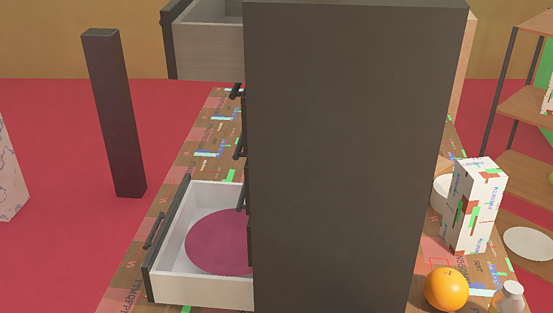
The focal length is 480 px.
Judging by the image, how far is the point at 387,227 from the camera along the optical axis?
0.680 meters

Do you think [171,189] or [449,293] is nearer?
[449,293]

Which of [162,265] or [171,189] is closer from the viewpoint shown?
[162,265]

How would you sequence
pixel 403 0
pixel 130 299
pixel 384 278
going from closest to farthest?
pixel 403 0
pixel 384 278
pixel 130 299

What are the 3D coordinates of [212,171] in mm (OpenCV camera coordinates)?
(-164, 38, 1247)

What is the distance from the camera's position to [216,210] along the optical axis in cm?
107.9

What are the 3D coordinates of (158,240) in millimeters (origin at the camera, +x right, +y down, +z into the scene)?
(-214, 152, 870)

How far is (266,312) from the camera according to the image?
804 mm

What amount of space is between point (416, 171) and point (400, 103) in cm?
10.2

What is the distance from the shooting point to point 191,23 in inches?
22.91

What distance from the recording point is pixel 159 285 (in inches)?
33.06

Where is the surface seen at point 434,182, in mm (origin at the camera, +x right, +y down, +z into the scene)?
(367, 61, 1120)

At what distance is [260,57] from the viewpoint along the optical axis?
56.4 centimetres

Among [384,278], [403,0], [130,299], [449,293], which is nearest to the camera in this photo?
[403,0]

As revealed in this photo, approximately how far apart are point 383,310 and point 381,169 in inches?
10.75

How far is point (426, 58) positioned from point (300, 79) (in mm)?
145

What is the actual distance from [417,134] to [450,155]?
77.3 centimetres

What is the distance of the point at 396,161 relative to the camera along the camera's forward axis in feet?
2.033

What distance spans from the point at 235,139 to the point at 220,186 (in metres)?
0.349

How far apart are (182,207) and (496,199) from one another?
612 mm

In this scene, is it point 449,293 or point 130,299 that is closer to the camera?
point 449,293

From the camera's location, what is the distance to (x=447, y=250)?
100.0cm

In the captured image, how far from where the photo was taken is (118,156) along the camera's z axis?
7.504ft
